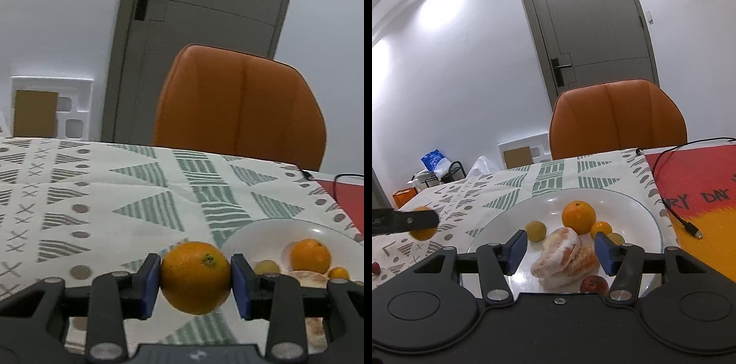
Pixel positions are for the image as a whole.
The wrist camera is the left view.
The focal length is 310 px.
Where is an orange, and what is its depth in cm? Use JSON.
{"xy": [196, 277], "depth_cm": 12.7}
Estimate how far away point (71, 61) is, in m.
1.414
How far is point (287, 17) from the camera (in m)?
1.489
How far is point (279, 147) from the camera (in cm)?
81.6
